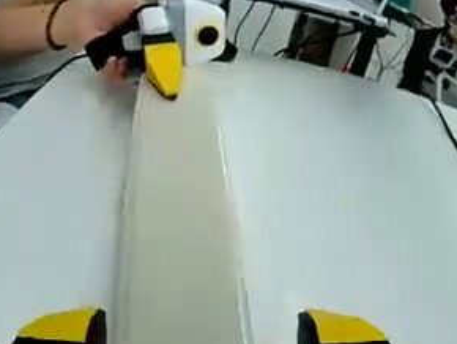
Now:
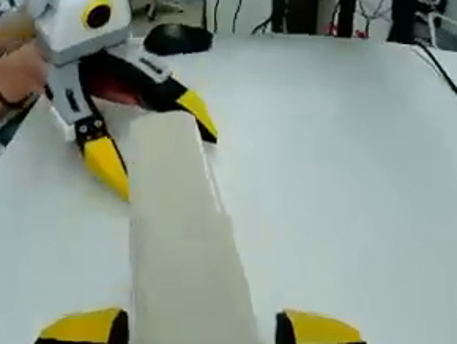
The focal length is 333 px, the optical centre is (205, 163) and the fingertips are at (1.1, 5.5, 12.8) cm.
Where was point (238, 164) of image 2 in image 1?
[247, 169]
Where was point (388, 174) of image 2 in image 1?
[388, 201]
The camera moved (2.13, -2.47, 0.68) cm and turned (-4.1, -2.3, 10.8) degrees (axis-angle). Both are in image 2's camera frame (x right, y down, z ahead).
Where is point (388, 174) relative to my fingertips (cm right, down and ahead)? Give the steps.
Match in image 1: (388, 201)
Lens distortion: significant, but it mostly cancels in the depth
With the camera's turn undone = (388, 201) rotated by (4.1, 2.3, -10.8) degrees = (407, 141)
Disparity in y = 141 − 174 = -33 px
Pixels from centre = 141 − 163 = -22 px
Depth = (focal length × move down − pixels from centre × move ahead) ÷ disparity = (333 × (-2.47) − (-22) × 0.68) ÷ (-33) = (-822.51 − (-14.96)) ÷ (-33) = -807.55 ÷ (-33) = 24.5 cm
Right of the camera ≈ 15.1 cm
Down from the camera ≈ 0.9 cm
From the fingertips = (right, down, depth) − fingertips = (15.1, 0.9, 24.5) − (1.1, 5.5, 12.8) = (14.0, -4.6, 11.7) cm
Would closing now pinch that exact spot? no
